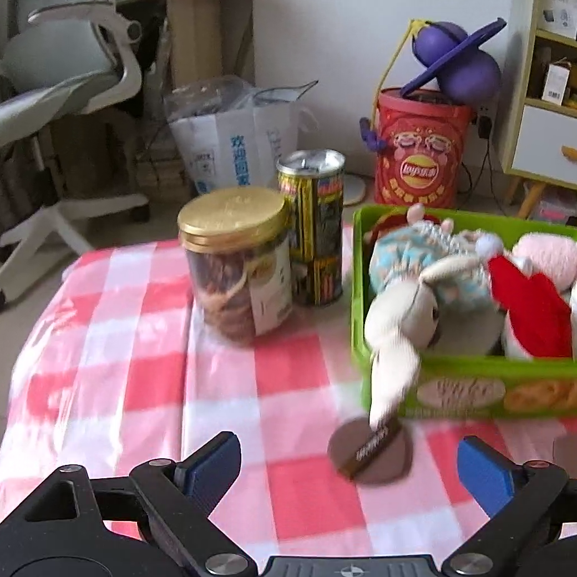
Question: To find the beige rabbit in the image after spotting the red plush located at 535,305, should I look left or right?
Answer: Left

Question: Would a leftward swipe starting at the pink plush located at 547,252, as seen by the camera, head toward the gold-lidded jar?
Answer: Yes

Question: Would the beige rabbit be in the half of this photo touching the neighbouring image if the neighbour went on the left?
Answer: No

Question: Which side of the image, right or left, is nearer to the green bin located at 519,396?
Answer: Right

Question: False or true: from the camera, it is false that the red plush located at 535,305 is left of the gold-lidded jar?
Answer: True

Question: If the pink plush located at 547,252 were pushed to the right in the image, would it end up nearer the photo's centre?
Answer: No

